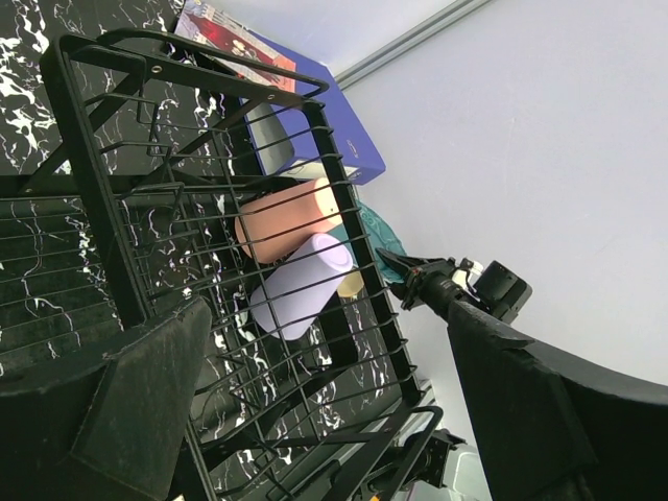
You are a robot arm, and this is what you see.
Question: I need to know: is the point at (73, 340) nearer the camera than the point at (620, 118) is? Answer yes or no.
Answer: yes

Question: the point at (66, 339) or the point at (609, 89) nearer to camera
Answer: point at (66, 339)

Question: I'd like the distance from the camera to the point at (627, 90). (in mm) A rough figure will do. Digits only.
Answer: 699

